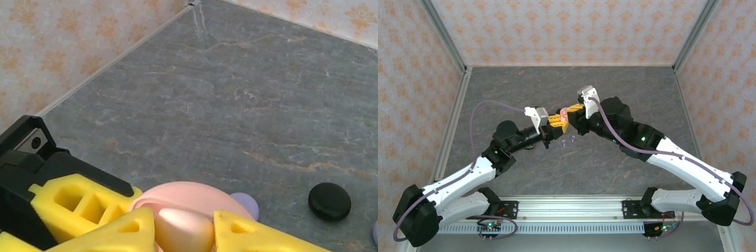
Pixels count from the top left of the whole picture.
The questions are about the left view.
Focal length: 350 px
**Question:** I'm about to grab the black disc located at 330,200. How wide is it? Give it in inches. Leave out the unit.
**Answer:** 1.9

